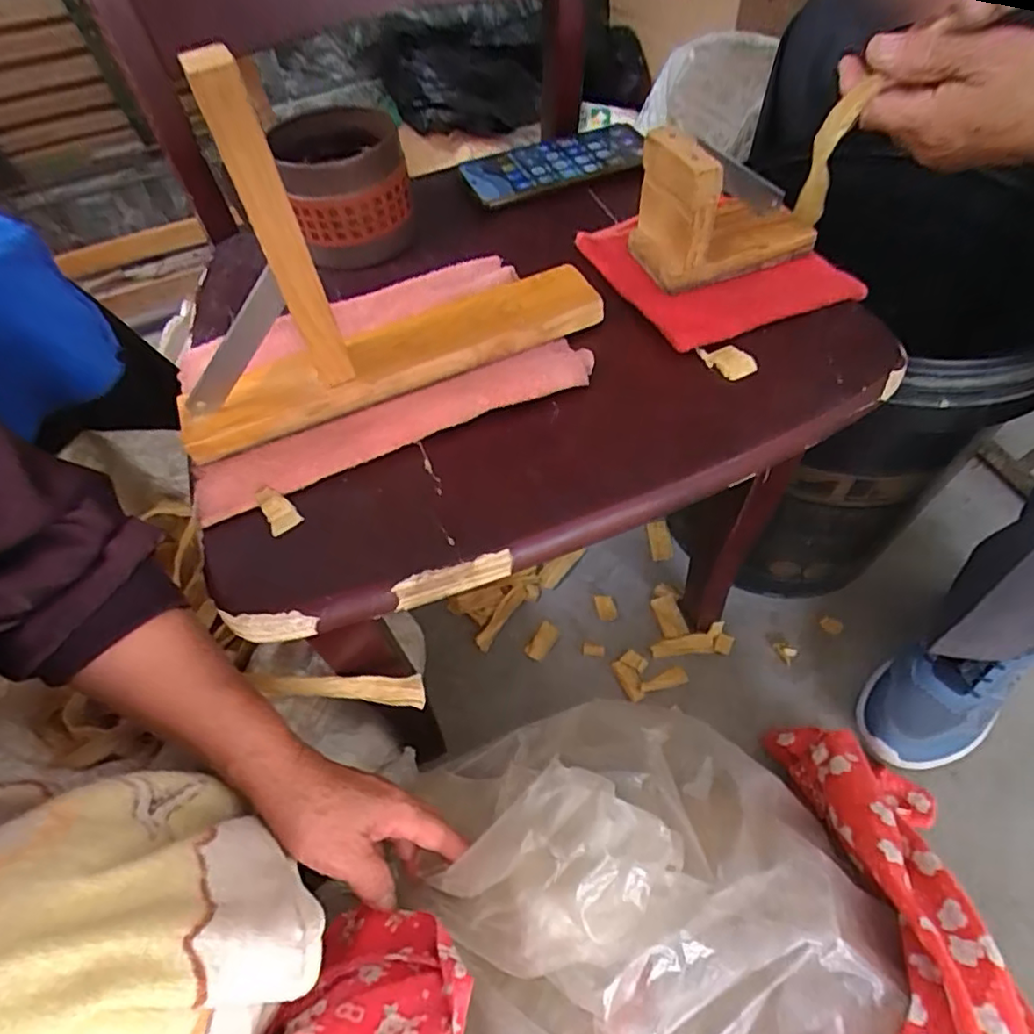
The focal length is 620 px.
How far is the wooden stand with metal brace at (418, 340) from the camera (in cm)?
32.2
